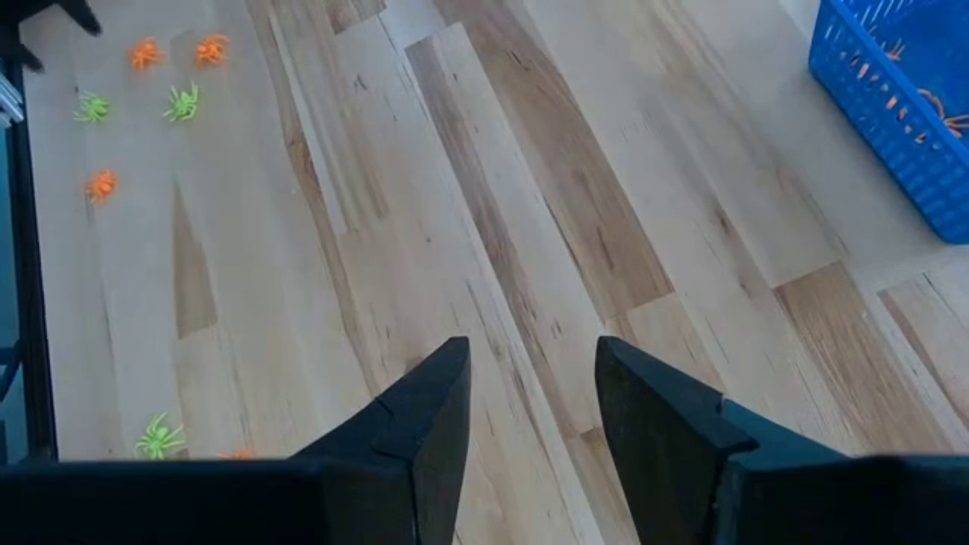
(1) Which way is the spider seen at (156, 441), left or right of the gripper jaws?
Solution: Left.
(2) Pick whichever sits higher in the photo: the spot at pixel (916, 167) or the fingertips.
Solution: The spot at pixel (916, 167).
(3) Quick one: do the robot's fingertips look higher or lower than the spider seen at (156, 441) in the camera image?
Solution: Higher.
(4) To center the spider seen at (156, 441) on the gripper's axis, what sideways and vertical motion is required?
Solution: Left: 22.6 cm, down: 15.4 cm.
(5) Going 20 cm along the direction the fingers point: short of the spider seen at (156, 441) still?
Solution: Nope.
